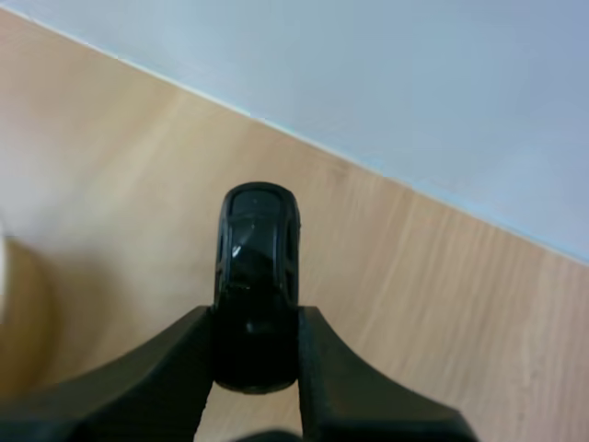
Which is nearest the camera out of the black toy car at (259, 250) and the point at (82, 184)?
The black toy car at (259, 250)
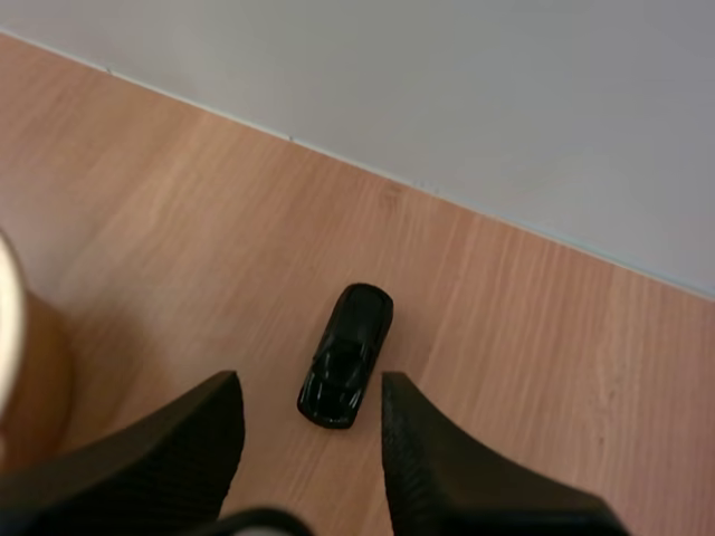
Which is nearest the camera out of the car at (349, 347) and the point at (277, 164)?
The car at (349, 347)
